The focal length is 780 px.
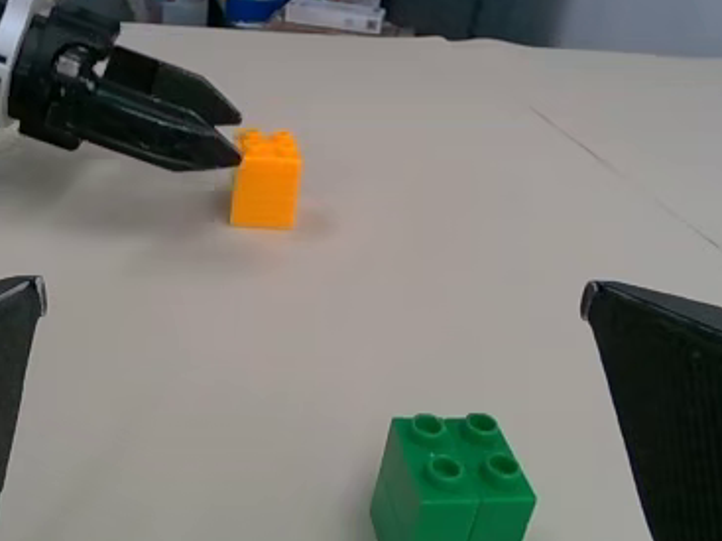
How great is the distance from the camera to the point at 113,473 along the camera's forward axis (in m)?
0.228

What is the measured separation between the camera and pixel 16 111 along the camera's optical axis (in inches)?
12.91

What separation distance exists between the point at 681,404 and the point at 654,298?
0.016 m

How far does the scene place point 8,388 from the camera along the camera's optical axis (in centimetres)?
8.5

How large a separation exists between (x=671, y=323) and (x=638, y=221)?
39.8 cm

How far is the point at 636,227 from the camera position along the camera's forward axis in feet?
1.491

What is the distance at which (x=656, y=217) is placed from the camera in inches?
18.67

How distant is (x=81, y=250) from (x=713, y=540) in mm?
306

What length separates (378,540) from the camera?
22.6 centimetres

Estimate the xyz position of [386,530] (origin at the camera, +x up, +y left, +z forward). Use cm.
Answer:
(-7.1, -0.7, 21.8)

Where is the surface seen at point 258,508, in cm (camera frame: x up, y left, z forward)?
(-7.0, 3.0, 22.8)

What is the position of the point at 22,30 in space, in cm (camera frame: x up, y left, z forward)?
(10.4, 14.5, 31.7)

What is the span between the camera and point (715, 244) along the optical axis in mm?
453

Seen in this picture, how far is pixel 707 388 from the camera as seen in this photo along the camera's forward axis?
8.0 cm

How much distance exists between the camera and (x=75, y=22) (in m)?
0.338

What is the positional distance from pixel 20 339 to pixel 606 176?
1.574ft
